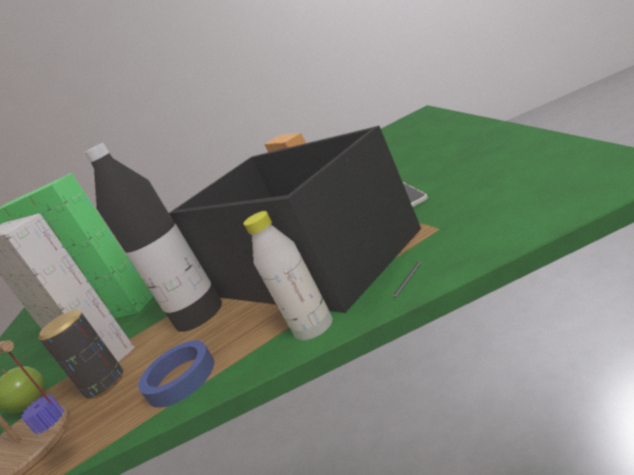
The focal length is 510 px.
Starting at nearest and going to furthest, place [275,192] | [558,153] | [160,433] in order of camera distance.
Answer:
[160,433] < [558,153] < [275,192]

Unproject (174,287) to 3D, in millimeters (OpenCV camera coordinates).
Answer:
(-220, 78, 775)

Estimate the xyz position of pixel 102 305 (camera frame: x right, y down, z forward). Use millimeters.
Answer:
(-343, 109, 801)

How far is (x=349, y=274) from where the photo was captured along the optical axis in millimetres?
659

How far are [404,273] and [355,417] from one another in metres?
1.027

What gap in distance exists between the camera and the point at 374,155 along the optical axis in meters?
0.697

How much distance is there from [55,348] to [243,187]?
0.395 m

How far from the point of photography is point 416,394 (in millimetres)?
1546

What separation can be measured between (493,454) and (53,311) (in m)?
1.055

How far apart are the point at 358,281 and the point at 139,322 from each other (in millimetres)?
471

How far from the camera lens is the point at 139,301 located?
0.980m

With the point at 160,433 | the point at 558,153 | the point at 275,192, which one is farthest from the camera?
the point at 275,192

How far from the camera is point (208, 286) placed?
0.814m

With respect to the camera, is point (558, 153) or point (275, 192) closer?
point (558, 153)

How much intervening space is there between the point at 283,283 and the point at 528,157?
47.4 centimetres

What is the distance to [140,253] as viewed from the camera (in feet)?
2.463

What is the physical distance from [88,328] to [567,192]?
688mm

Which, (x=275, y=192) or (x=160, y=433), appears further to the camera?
(x=275, y=192)

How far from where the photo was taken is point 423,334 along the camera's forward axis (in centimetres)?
178.4

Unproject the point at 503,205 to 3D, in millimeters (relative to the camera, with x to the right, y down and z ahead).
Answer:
(260, -44, 723)

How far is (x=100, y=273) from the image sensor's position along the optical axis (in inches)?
37.27

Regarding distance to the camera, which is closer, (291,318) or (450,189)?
(291,318)

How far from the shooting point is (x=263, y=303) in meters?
0.776
